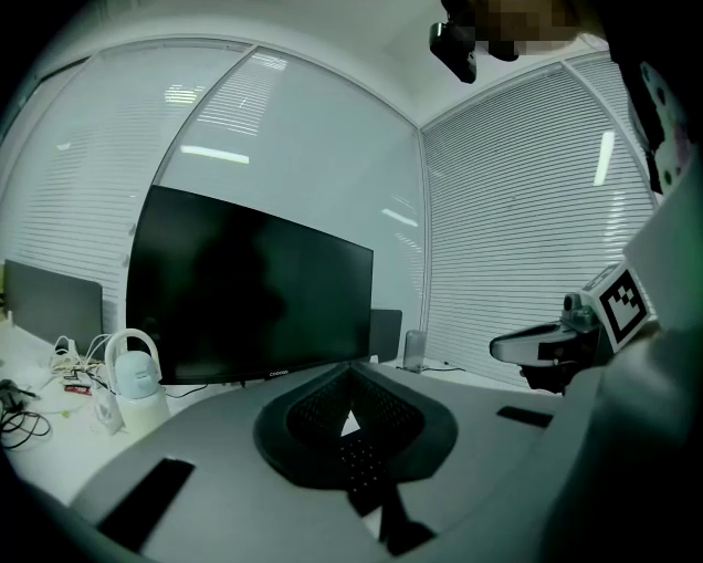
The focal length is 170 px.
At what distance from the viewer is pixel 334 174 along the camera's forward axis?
0.626 meters

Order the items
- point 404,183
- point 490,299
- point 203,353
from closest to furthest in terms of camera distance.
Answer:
1. point 203,353
2. point 490,299
3. point 404,183

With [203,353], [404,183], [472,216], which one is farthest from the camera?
[404,183]

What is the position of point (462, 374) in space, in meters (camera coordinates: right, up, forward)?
(0.489, -0.410, 0.598)

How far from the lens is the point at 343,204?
649 mm

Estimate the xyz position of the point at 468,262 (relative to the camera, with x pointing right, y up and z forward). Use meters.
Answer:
(0.579, 0.093, 0.727)

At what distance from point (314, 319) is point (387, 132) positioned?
1.129m

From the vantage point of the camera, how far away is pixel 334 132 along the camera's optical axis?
62.3 centimetres

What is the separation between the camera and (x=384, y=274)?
76.3 cm

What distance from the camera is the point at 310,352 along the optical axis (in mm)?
394

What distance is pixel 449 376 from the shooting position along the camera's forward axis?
58.7 cm

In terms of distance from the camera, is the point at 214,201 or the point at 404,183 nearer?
the point at 214,201

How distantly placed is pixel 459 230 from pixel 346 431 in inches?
38.27

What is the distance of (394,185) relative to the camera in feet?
2.649

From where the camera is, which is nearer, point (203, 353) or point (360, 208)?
point (203, 353)

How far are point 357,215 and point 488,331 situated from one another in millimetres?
774

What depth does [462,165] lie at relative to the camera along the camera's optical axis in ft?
2.456

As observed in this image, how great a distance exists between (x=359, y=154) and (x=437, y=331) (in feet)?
3.273

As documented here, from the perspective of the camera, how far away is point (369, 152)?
726 mm

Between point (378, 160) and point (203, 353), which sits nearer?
point (203, 353)

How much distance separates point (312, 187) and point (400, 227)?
47.9 cm

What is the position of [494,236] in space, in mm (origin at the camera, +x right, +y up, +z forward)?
(661, 209, 616)

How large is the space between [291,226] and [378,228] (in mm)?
472
